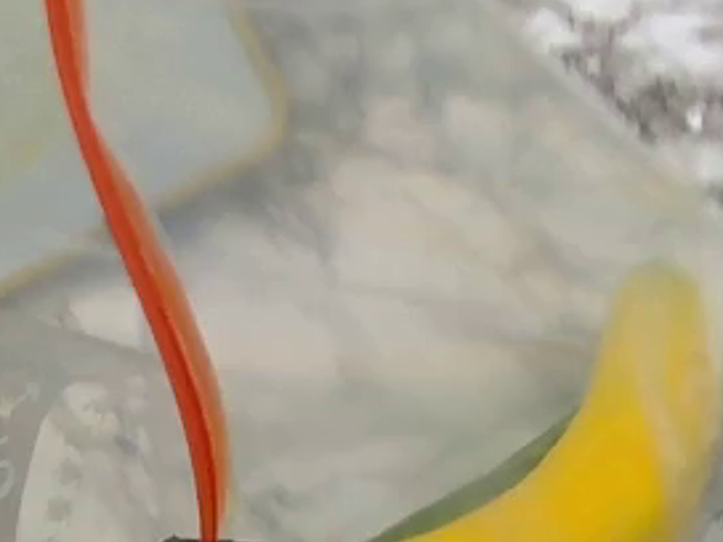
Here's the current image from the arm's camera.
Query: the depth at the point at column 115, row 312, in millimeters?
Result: Maybe 500 millimeters.
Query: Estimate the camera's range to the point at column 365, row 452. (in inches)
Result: Maybe 16.8 inches.
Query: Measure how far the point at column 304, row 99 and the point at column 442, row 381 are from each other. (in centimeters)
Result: Estimated: 15.4 centimeters.
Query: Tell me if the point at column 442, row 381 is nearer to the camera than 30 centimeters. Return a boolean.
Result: false
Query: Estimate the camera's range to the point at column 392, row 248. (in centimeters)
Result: Its depth is about 46.3 centimeters.
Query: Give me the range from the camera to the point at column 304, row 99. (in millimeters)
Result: It's roughly 516 millimeters from the lens.
